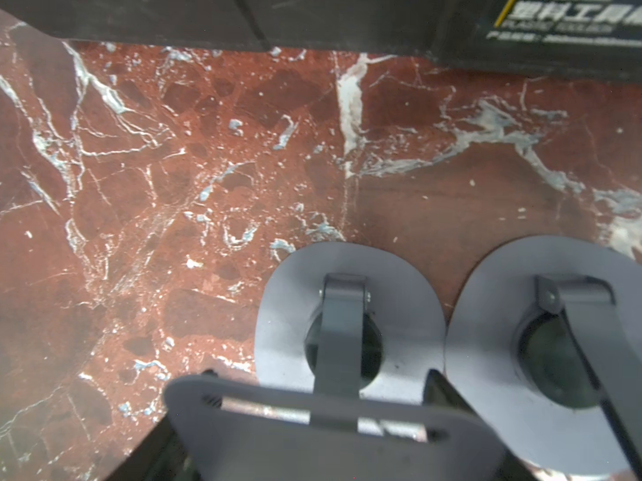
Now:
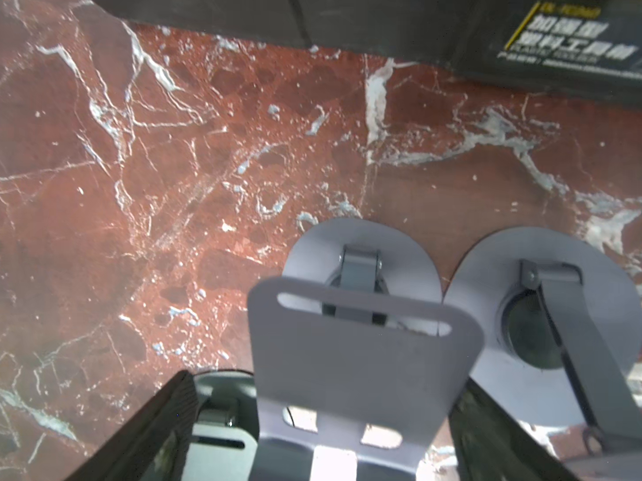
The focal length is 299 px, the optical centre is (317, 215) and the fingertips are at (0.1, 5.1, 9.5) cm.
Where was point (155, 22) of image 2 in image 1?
[95, 38]
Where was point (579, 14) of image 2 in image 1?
out of view
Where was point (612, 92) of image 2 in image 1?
[629, 68]
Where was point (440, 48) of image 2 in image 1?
[417, 34]
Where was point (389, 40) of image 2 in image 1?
[357, 30]
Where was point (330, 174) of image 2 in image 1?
[305, 192]
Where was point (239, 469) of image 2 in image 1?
out of view
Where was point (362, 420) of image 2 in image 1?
out of view
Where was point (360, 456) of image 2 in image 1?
out of view
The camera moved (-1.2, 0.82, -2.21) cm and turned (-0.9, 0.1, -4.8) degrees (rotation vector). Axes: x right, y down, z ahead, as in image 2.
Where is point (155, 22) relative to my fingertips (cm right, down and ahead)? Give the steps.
In image 1: (95, 38)
Lens distortion: small
Corrected for the turn = (95, 38) rotated by (0.9, -0.1, 4.8) degrees = (108, 13)
Disparity in x = 108 - 155 = -47 px
Pixels from centre = 108 - 317 = -209 px
Depth = (focal length * move right - pixels from centre * move ahead) / disparity = (299 * (-1.2) - (-209) * (-2.21)) / (-47) = (-358.8 - 461.89) / (-47) = -820.69 / (-47) = 17.5 cm
Right of the camera ≈ -9.5 cm
Down from the camera ≈ -10.5 cm
From the fingertips = (right, down, depth) - fingertips = (-9.5, -10.5, 17.5) - (0.1, 5.1, 9.5) = (-9.6, -15.6, 8.0) cm
Between the fingers? no
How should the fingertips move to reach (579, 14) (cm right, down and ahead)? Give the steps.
In image 1: out of view, so can't triangulate
Estimated depth ≈ 9.1 cm
Right of the camera ≈ 8.0 cm
Down from the camera ≈ -5.7 cm
From the fingertips = (right, down, depth) - fingertips = (8.0, -5.7, 9.1) - (0.1, 5.1, 9.5) = (7.9, -10.8, -0.4) cm
Between the fingers? no
